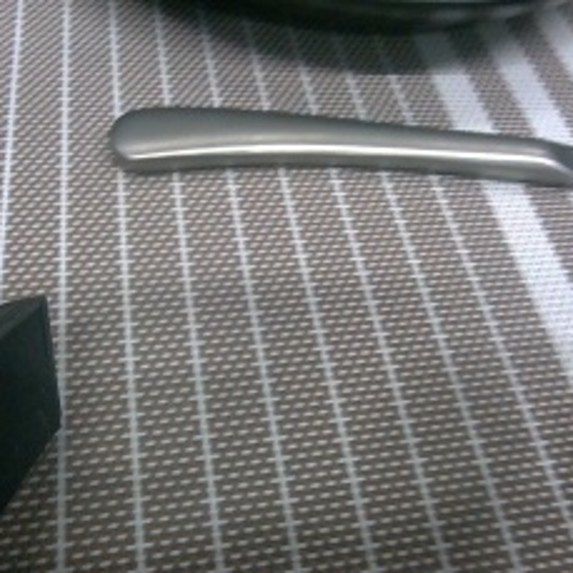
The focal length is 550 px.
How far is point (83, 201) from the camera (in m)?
0.12
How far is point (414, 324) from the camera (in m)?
0.12
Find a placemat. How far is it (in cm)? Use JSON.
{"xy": [329, 324], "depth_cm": 11.4}
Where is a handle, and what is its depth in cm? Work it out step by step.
Pixel: (163, 138)
Edge pixels: (111, 136), (571, 153)
Apparent span = √((571 − 111)² + (153 − 136)²) = 460 px
True span ≈ 11.5 cm
Depth = focal length × true span / apparent span = 550 × 11.5 / 460 = 13.8 cm
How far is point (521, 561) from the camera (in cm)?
9.5
